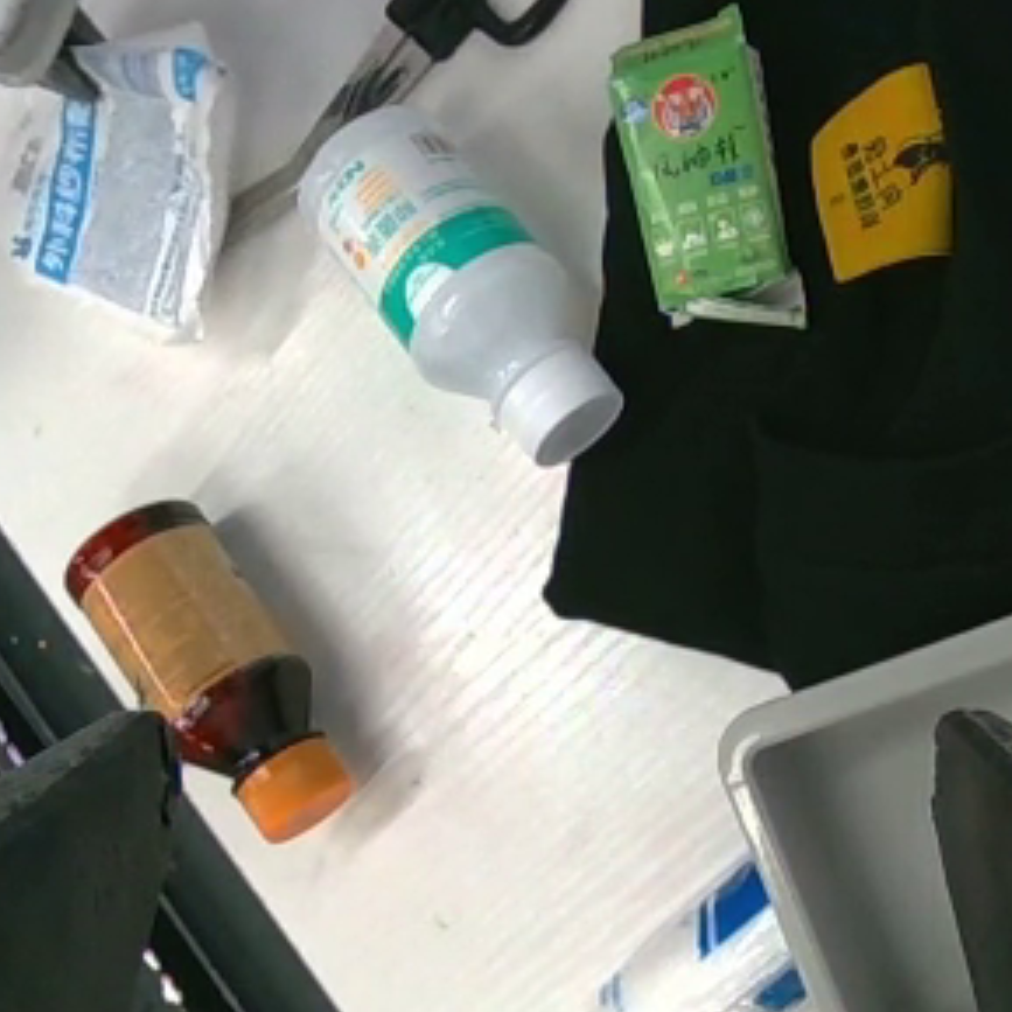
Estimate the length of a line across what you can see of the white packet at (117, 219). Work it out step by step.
Physical size ≈ 7.6 cm
Edge pixels: (113, 314), (125, 45)
Apparent size = sqrt((125 - 113)^2 + (314 - 45)^2) = 269 px
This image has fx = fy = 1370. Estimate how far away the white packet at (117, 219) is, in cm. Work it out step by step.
Distance from the camera = focal length * physical size / apparent size = 1370 * 7.6 / 269 = 38.7 cm
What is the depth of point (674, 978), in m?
0.330
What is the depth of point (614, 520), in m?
0.356
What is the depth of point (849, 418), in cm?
31.9
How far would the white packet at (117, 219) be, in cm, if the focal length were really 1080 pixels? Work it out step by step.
Distance from the camera = focal length * physical size / apparent size = 1080 * 7.6 / 269 = 30.5 cm
